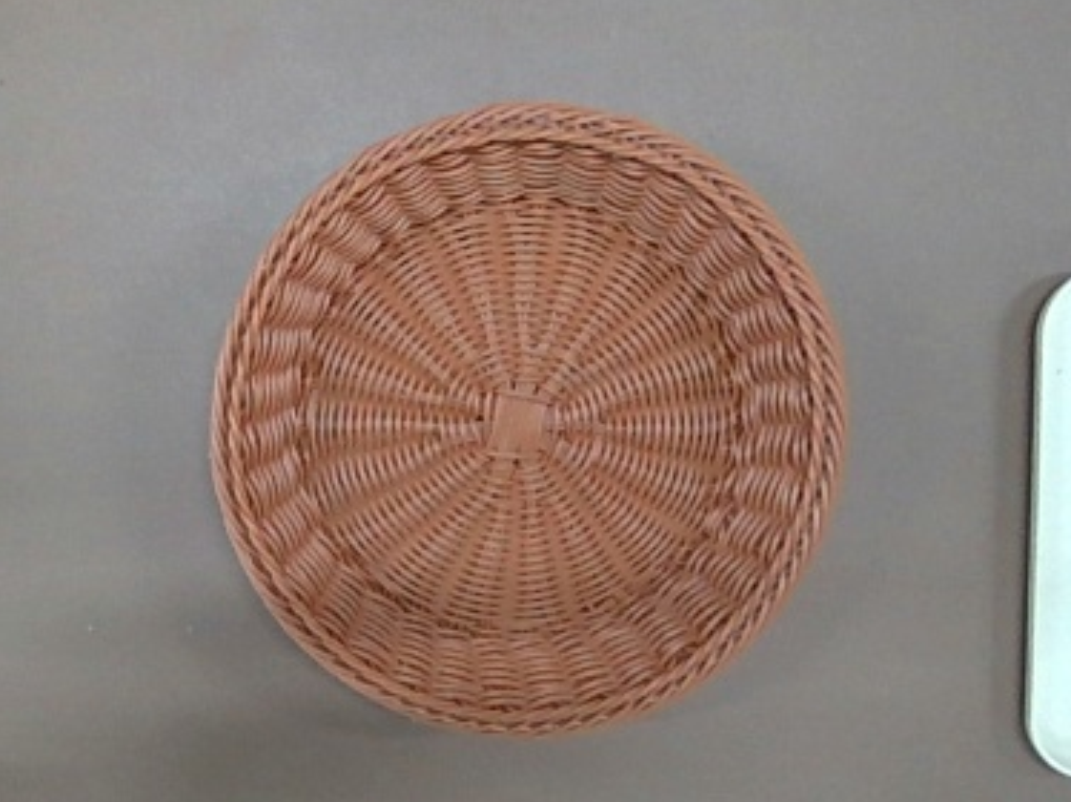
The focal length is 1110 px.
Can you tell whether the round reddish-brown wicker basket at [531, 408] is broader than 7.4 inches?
Yes

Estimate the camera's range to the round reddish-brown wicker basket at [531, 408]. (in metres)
0.558 metres

